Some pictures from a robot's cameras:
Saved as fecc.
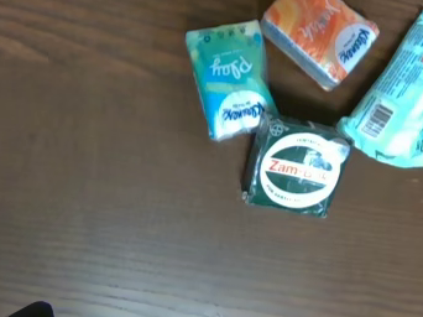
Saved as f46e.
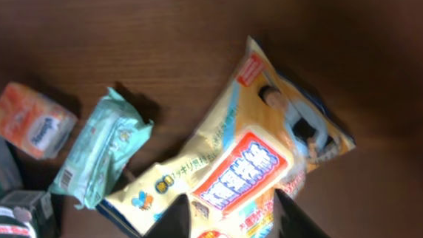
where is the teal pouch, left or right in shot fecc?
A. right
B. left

A

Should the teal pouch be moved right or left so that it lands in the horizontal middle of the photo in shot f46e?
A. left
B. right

B

